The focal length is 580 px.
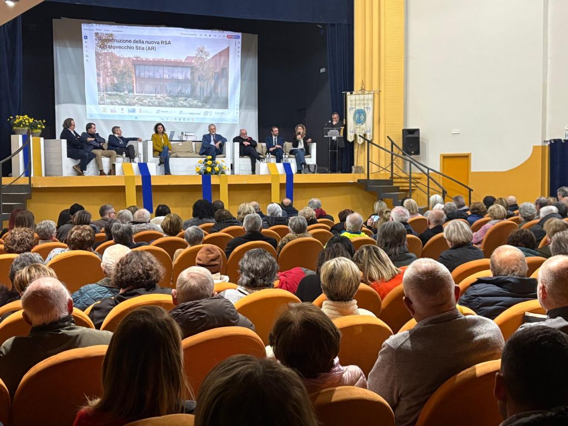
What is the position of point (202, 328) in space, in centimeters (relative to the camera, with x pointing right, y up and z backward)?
(-32, -46, -231)

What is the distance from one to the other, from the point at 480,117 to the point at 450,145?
0.80m

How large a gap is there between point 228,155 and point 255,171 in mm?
660

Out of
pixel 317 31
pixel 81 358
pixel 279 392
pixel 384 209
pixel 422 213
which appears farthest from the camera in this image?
pixel 317 31

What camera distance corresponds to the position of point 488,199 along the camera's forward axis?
9.05 metres

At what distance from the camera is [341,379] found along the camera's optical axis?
5.91 feet

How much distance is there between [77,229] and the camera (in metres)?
4.43

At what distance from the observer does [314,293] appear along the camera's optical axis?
3230 mm

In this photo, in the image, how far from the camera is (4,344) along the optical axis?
6.93 feet

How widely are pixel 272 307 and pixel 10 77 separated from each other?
9651mm

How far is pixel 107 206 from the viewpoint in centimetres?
708

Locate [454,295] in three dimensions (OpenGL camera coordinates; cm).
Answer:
(61, -30, -210)

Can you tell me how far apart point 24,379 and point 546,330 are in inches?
60.3

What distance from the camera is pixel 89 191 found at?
10141mm

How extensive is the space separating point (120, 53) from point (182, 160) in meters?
2.99

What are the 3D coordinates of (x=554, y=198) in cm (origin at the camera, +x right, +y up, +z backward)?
(380, 20, -819)

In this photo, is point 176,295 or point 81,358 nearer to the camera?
point 81,358

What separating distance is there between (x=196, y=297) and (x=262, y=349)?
1.74ft

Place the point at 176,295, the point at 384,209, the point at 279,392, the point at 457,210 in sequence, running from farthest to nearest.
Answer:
the point at 457,210
the point at 384,209
the point at 176,295
the point at 279,392

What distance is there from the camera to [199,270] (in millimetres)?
2604

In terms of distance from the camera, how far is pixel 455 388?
5.52 feet

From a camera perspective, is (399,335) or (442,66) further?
(442,66)

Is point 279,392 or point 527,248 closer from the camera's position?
point 279,392
